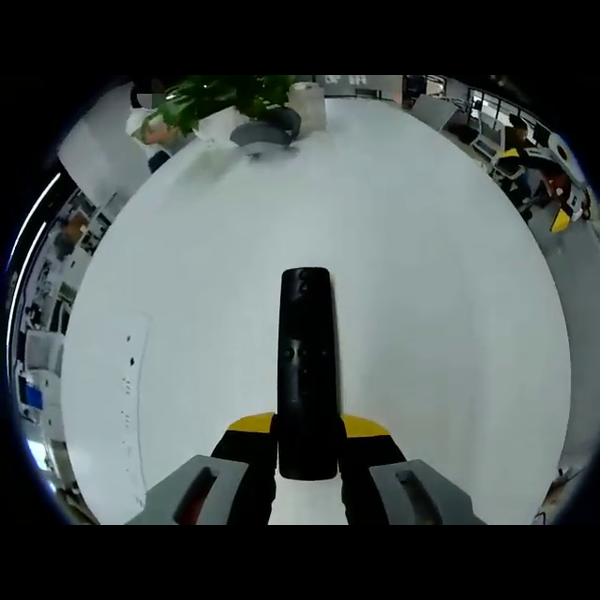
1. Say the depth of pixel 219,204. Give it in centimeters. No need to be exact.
About 24 centimeters.
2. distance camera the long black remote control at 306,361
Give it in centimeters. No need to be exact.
The long black remote control at 306,361 sits about 12 centimeters away.
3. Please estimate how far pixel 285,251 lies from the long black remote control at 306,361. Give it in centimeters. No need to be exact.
I get 11 centimeters.
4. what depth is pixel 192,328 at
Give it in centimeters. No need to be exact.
Approximately 17 centimeters.
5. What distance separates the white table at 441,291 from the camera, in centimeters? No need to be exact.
15 centimeters or so.
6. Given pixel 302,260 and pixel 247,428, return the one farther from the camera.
Pixel 302,260 is the more distant one.
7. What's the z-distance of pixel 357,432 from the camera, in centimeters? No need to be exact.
Maybe 8 centimeters.
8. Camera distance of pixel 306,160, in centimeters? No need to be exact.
It's about 25 centimeters away.
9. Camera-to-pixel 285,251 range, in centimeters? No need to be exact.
It's roughly 19 centimeters from the lens.
